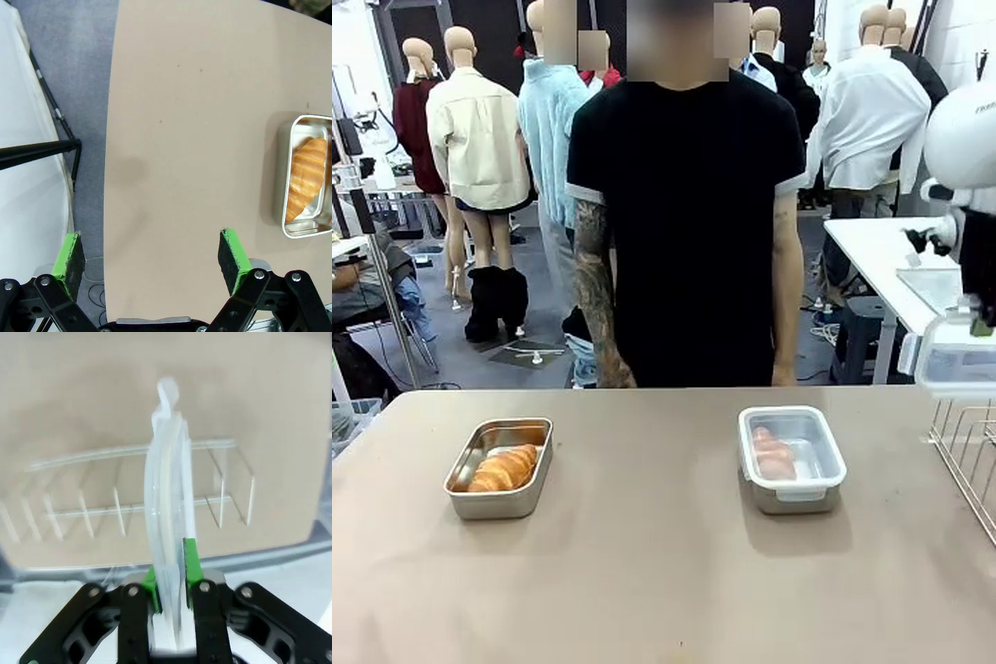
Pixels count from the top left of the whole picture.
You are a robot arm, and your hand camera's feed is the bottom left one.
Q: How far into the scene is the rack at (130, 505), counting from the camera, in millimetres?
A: roughly 377 millimetres
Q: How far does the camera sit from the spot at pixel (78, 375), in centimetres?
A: roughly 28.3 centimetres
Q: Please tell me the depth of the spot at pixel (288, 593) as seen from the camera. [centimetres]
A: roughly 136.9 centimetres
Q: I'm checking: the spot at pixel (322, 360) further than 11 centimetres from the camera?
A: yep
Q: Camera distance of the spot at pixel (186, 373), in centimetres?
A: roughly 28.7 centimetres
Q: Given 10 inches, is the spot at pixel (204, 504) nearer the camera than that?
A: nope
